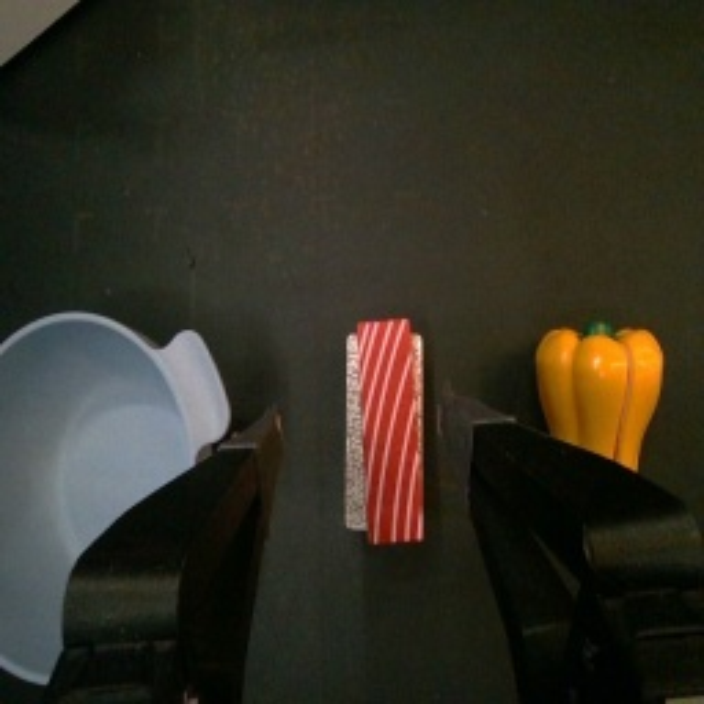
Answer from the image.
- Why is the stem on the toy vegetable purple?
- The stem isn't purple; it's green.
- Can you estimate how far the black table @ <328, 166> is from the spot at pixel <430, 122>?
- Approximately 5.5 centimetres.
- For the spot at pixel <317, 303> and the salmon sushi @ <383, 471>, which is farther from the camera?
- The spot at pixel <317, 303> is the more distant one.
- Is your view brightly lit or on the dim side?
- It's on the dim side, though the main objects can still be made out clearly.
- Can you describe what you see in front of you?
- I'm looking at a dark surface with a red and white striped toy that looks like sushi lying between my two black gripper fingers. A pale blue bowl with a tab handle is on the left, partly out of view, and a toy yellow-orange bell pepper is on the right.
